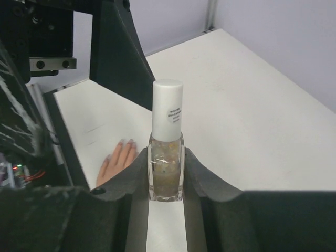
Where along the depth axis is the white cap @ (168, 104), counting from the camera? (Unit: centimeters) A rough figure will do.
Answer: About 11 centimetres
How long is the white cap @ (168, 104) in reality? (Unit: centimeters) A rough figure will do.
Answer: About 3 centimetres
